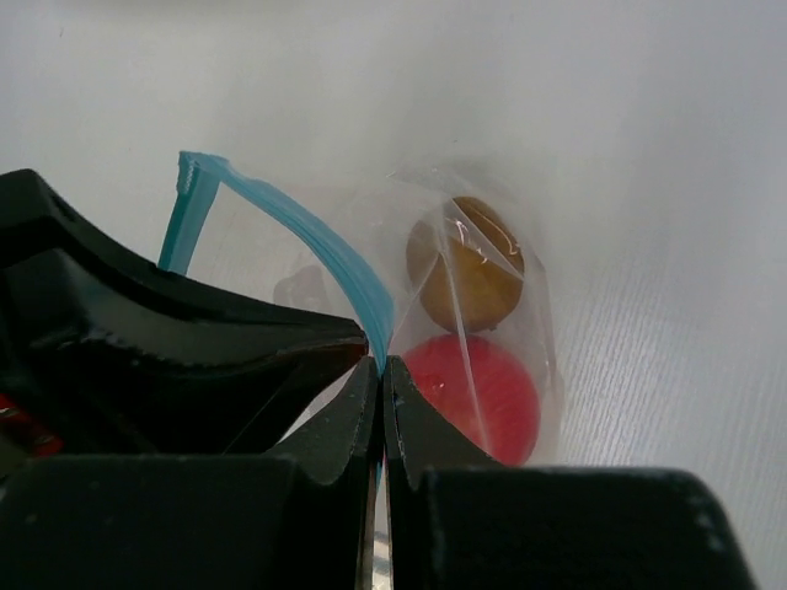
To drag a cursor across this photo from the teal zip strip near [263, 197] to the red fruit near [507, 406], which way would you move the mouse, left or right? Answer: right
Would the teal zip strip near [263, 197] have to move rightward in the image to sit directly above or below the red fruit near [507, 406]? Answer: yes
